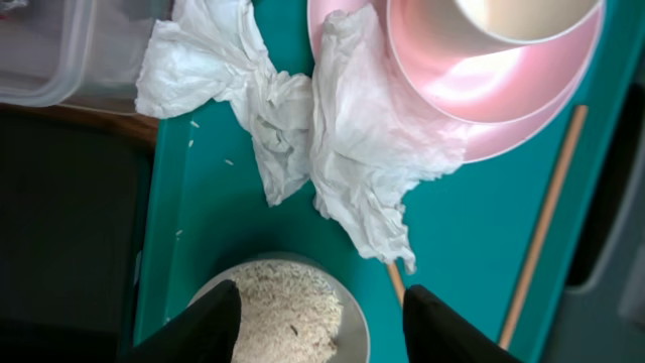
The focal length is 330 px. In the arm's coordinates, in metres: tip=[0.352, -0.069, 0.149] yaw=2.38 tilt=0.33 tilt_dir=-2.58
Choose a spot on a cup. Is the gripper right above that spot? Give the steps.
Cup: pixel (460, 28)
Going straight down, the gripper lands at: (305, 202)
Error right in the image ≈ 0.068 m
Error up in the image ≈ 0.097 m
Image right, in the arm's axes = (cos(yaw), sin(yaw)) = (cos(2.38), sin(2.38)) = (-0.724, 0.690)
Image up, in the arm's axes = (-sin(yaw), cos(yaw)) = (-0.690, -0.724)
Move = error right * image right + error up * image up = 0.068 * (-0.724, 0.690) + 0.097 * (-0.690, -0.724) = (-0.116, -0.023) m
Target = tip + move = (0.352, -0.069) + (-0.116, -0.023) = (0.236, -0.092) m
Length of the move = sqrt((-0.116)^2 + (-0.023)^2) = 0.118 m
Lined up (within 0.02 m)? 0.118 >= 0.02, so no
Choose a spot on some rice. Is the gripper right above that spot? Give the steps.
Rice: pixel (292, 308)
Going straight down, the gripper lands at: (305, 202)
Error right in the image ≈ -0.009 m
Error up in the image ≈ -0.078 m
Image right, in the arm's axes = (cos(yaw), sin(yaw)) = (cos(2.38), sin(2.38)) = (-0.724, 0.690)
Image up, in the arm's axes = (-sin(yaw), cos(yaw)) = (-0.690, -0.724)
Move = error right * image right + error up * image up = -0.009 * (-0.724, 0.690) + (-0.078) * (-0.690, -0.724) = (0.060, 0.050) m
Target = tip + move = (0.352, -0.069) + (0.060, 0.050) = (0.412, -0.019) m
Length of the move = sqrt(0.060^2 + 0.050^2) = 0.078 m
Lined up (within 0.02 m)? 0.078 >= 0.02, so no
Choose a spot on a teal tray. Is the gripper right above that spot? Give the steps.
Teal tray: pixel (474, 210)
Going straight down, the gripper lands at: (305, 202)
Error right in the image ≈ 0.126 m
Error up in the image ≈ -0.007 m
Image right, in the arm's axes = (cos(yaw), sin(yaw)) = (cos(2.38), sin(2.38)) = (-0.724, 0.690)
Image up, in the arm's axes = (-sin(yaw), cos(yaw)) = (-0.690, -0.724)
Move = error right * image right + error up * image up = 0.126 * (-0.724, 0.690) + (-0.007) * (-0.690, -0.724) = (-0.086, 0.092) m
Target = tip + move = (0.352, -0.069) + (-0.086, 0.092) = (0.266, 0.023) m
Length of the move = sqrt((-0.086)^2 + 0.092^2) = 0.126 m
Lined up (within 0.02 m)? 0.126 >= 0.02, so no
